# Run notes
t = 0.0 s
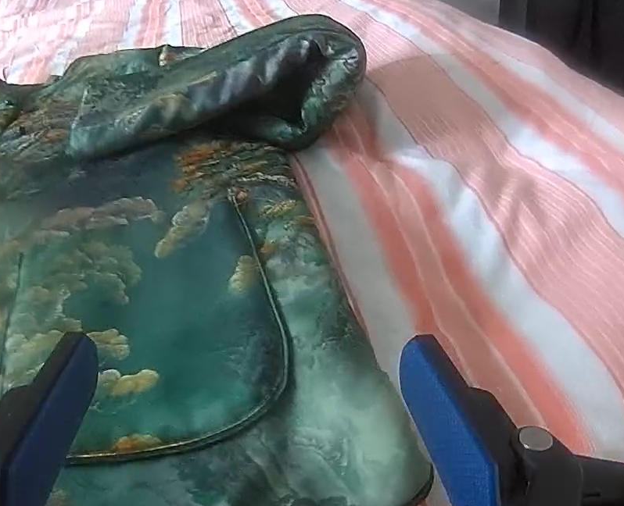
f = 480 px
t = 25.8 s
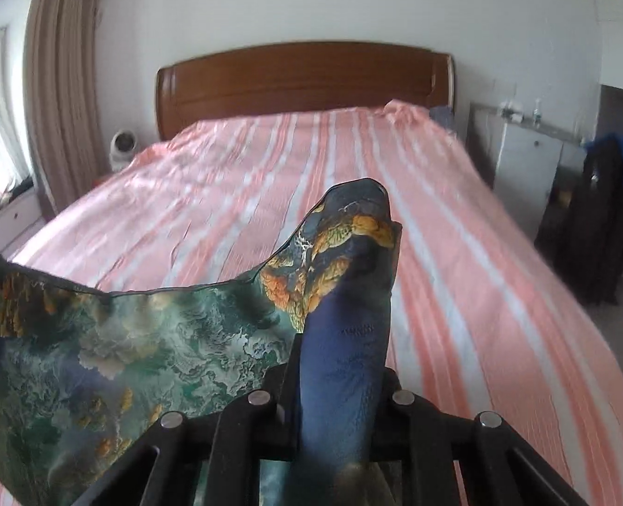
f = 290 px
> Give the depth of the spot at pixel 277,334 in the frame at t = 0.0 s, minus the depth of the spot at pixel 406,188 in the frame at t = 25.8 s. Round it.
-60 cm
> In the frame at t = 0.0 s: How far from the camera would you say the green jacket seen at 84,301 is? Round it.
24 cm
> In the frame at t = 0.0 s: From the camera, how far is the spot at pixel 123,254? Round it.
26 cm
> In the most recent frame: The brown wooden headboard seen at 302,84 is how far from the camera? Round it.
144 cm
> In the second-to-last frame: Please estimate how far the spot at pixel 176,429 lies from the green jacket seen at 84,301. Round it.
9 cm
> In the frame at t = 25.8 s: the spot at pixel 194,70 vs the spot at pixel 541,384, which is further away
the spot at pixel 194,70
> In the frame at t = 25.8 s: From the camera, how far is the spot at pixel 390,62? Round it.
135 cm
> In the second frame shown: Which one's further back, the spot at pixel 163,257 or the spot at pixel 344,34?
the spot at pixel 344,34
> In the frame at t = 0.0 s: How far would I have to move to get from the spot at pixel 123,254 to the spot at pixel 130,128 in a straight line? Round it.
14 cm
